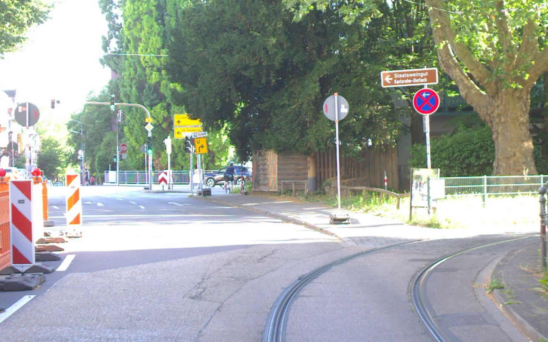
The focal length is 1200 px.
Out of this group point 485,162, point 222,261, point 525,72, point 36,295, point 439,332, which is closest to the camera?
point 439,332

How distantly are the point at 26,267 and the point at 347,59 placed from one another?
3148 centimetres

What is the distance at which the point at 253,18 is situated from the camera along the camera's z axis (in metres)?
45.0

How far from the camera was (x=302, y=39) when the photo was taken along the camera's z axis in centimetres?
4515

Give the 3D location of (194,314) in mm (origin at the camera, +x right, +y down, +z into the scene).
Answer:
(-825, 1477, 12479)

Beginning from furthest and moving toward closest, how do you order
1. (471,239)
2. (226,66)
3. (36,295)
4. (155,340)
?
(226,66), (471,239), (36,295), (155,340)

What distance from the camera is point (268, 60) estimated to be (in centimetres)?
4411

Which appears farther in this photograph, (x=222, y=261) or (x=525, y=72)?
(x=525, y=72)

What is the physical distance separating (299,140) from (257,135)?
10.8 metres

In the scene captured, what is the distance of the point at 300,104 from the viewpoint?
4472 cm

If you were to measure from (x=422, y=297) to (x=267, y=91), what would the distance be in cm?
3582

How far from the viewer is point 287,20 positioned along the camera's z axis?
144 feet

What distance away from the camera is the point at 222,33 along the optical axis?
48.5 m

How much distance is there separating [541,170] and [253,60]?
11.6 metres

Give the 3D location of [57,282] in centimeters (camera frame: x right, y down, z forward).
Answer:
(-277, 142, 1536)

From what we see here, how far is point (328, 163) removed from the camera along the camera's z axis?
157 ft

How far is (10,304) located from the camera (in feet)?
43.1

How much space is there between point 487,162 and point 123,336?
1241 inches

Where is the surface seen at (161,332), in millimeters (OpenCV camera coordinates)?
(-1044, 1487, 11137)

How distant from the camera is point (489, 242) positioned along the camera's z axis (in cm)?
2266

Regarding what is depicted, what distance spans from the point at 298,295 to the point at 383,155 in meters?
32.1

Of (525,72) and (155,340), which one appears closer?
(155,340)

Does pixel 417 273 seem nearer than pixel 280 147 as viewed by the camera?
Yes
